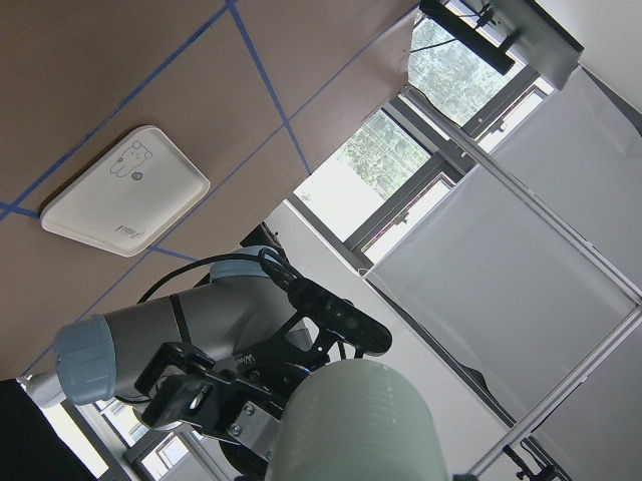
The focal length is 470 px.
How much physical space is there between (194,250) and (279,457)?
3.495 feet

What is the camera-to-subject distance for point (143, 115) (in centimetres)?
67.0

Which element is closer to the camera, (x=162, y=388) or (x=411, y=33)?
(x=162, y=388)

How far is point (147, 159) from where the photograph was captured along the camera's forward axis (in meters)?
0.750

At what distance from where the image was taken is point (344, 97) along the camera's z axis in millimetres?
1143

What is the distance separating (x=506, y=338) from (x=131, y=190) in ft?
7.558

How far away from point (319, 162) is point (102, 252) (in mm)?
696

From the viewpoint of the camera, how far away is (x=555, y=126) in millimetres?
2644

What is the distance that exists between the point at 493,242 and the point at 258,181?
182.2cm

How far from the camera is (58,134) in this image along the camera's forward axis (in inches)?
22.90

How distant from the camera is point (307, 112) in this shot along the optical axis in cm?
105.7

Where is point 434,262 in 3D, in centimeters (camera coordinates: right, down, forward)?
(64.5, 11.1, 263.8)

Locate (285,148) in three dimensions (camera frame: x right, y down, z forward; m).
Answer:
(-0.086, -0.226, 1.121)

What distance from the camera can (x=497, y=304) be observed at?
2573 mm

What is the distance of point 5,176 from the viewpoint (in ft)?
1.873

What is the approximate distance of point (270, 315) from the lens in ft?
1.501

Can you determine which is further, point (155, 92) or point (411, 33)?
point (411, 33)

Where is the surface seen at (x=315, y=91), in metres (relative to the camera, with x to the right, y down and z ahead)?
(-0.012, -0.327, 1.007)

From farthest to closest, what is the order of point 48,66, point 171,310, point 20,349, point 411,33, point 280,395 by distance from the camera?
1. point 411,33
2. point 20,349
3. point 48,66
4. point 171,310
5. point 280,395

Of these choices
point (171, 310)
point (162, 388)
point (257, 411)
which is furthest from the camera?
point (171, 310)

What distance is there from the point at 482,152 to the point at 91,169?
1.058 meters

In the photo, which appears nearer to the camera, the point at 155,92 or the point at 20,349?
the point at 155,92

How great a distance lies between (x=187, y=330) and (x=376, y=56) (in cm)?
87.4
